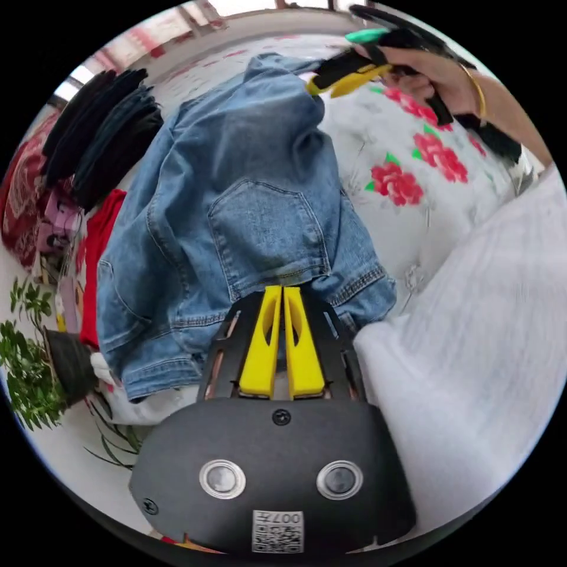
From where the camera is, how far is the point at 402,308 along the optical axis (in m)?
0.153
